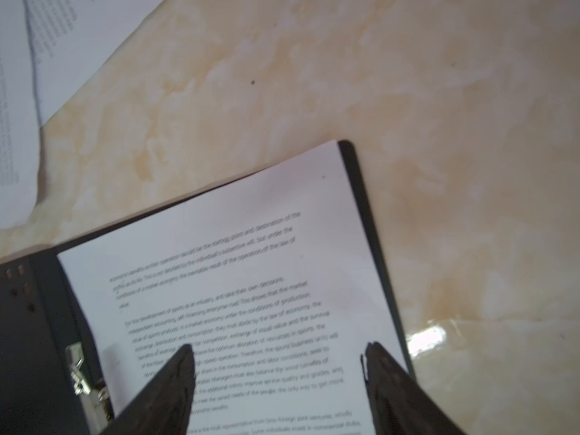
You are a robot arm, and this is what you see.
What distance is there between the sheet seen at (234, 301) and the point at (223, 102)? Approximately 4.7 in.
From the camera, how far is the sheet seen at (234, 301)? Approximately 6.1 in.
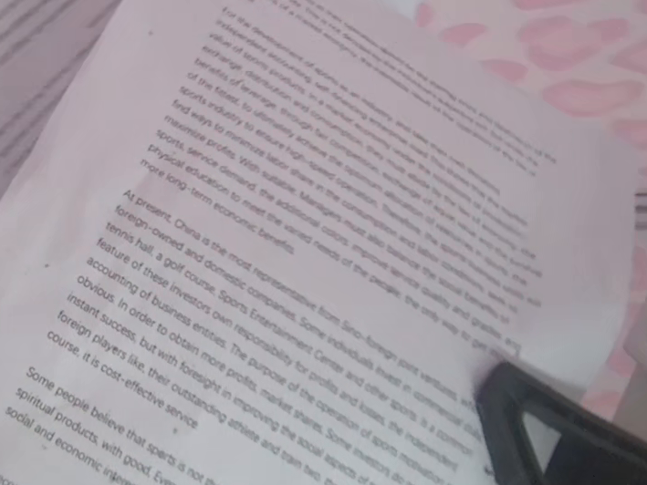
What distance is there between the point at (465, 18) and the raised sheet seen at (225, 335)? Approximately 17.3 in.
From the camera, how far is the raised sheet seen at (225, 335)? Approximately 8.2 in.
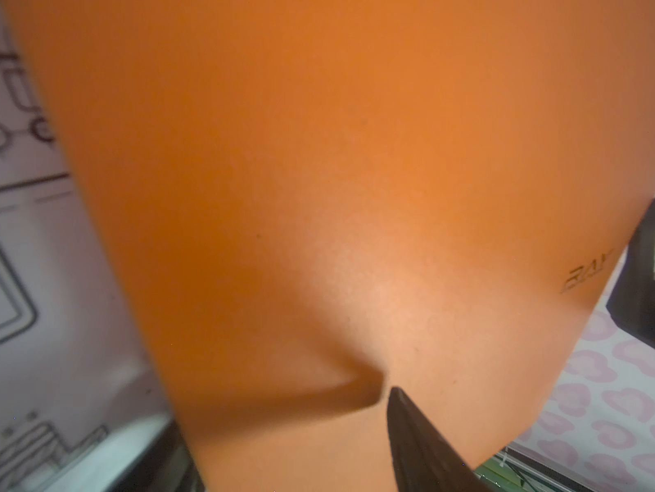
What distance is there between the point at (597, 38) and the point at (622, 153)? Approximately 2.1 in.
From the camera, how far is the point at (556, 283)? Approximately 5.1 in.
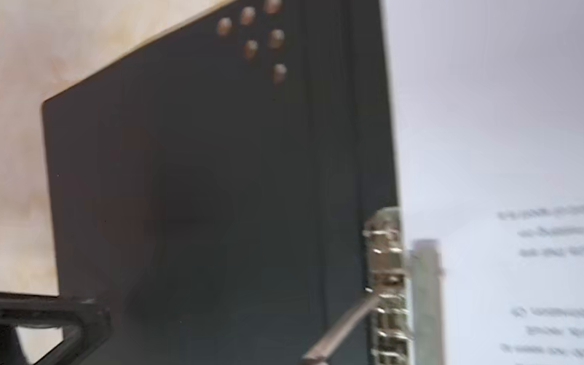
What distance is there between the point at (175, 364) and the metal clip seen at (400, 333)? Approximately 5.6 in.
From the camera, how far is the point at (175, 364)? Approximately 11.1 in.
